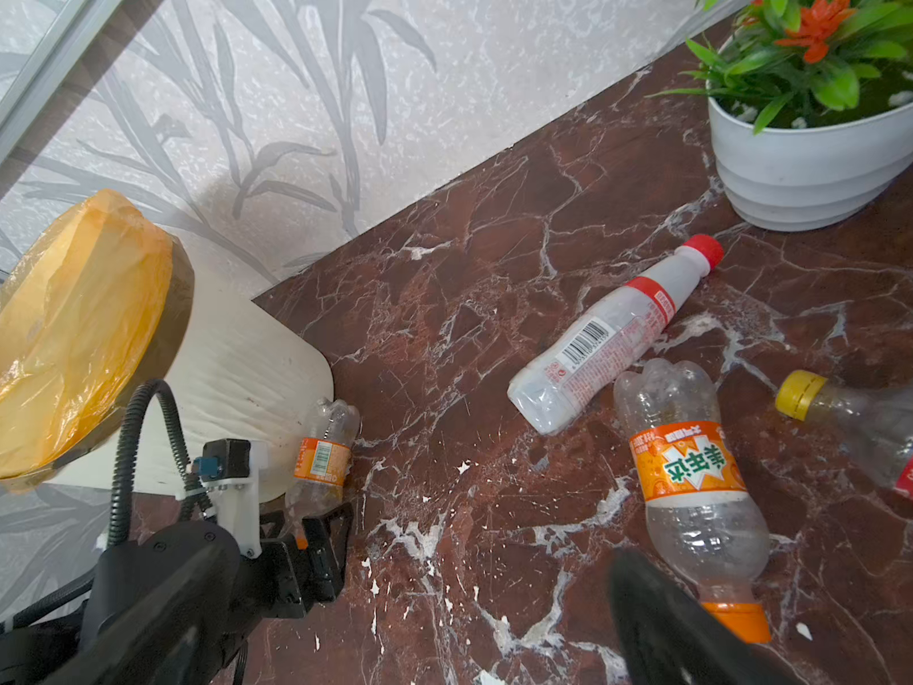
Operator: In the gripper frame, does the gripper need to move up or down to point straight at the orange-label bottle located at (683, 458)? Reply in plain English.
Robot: Shift down.
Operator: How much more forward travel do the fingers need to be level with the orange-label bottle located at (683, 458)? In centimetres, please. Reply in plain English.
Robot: Estimated 12.6 cm.
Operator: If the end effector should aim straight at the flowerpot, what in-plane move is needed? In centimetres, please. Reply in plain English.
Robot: 25.6 cm right and 6.7 cm up, roughly.
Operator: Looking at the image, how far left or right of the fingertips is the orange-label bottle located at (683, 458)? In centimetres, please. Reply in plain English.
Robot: Probably 16.9 cm right.
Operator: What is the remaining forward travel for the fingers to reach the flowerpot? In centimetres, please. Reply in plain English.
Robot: 21.5 cm forward.
